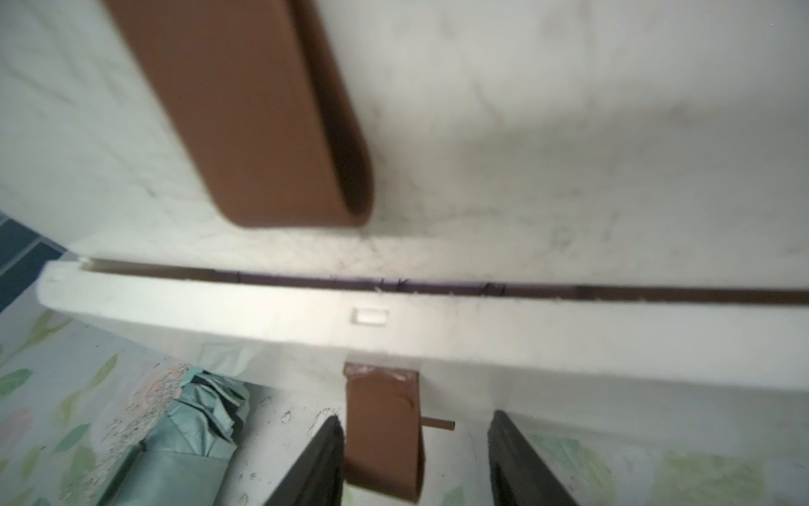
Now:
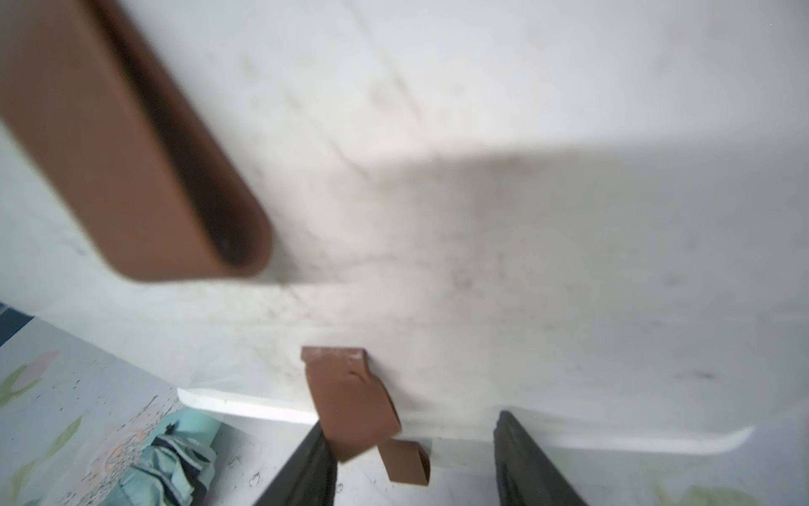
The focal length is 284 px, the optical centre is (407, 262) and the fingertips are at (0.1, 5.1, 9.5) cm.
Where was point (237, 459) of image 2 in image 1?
[268, 398]
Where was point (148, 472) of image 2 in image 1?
[192, 406]
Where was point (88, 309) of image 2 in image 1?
[146, 253]
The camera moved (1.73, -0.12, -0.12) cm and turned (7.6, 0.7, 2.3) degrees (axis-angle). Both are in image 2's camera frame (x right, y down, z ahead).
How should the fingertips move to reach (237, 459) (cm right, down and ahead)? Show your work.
Same point in image 1: (268, 398)
Lens distortion: small
With the camera's turn undone = (268, 398) rotated by (-7.6, -0.7, -2.3) degrees = (259, 455)
Disparity in x = 259 − 237 = 22 px
Pixels from centre = 259 − 407 = -148 px
Depth = (focal length × move right − pixels from centre × move ahead) ÷ disparity = (284 × 1.73 − (-148) × (-0.12)) ÷ 22 = (491.32 − 17.76) ÷ 22 = 473.56 ÷ 22 = 21.5 cm
Right of the camera ≈ -13.0 cm
Down from the camera ≈ 13.9 cm
From the fingertips = (right, down, depth) − fingertips = (-13.0, 13.9, 21.5) − (0.1, 5.1, 9.5) = (-13.1, 8.8, 12.0) cm
Would the fingertips close on that exact spot? no
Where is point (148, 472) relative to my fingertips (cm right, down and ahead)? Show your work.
Same point in image 1: (192, 406)
Lens distortion: small
With the camera's turn undone = (192, 406) rotated by (-7.6, -0.7, -2.3) degrees = (175, 469)
Disparity in x = 175 − 148 = 27 px
Pixels from centre = 175 − 407 = -232 px
Depth = (focal length × move right − pixels from centre × move ahead) ÷ disparity = (284 × 1.73 − (-232) × (-0.12)) ÷ 27 = (491.32 − 27.84) ÷ 27 = 463.48 ÷ 27 = 17.2 cm
Right of the camera ≈ -15.8 cm
Down from the camera ≈ 11.9 cm
From the fingertips = (right, down, depth) − fingertips = (-15.8, 11.9, 17.2) − (0.1, 5.1, 9.5) = (-15.9, 6.8, 7.7) cm
Would the fingertips close on that exact spot? no
